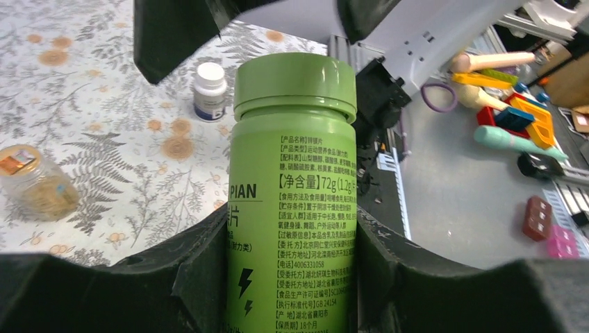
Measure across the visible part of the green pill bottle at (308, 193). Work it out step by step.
True span ~ 4.4 cm
Opposite edges: (230, 192), (355, 194)
Apparent span = sqrt((355 - 230)**2 + (194 - 192)**2) = 125 px
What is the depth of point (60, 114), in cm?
43.4
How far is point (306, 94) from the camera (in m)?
0.099
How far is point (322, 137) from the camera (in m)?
0.099
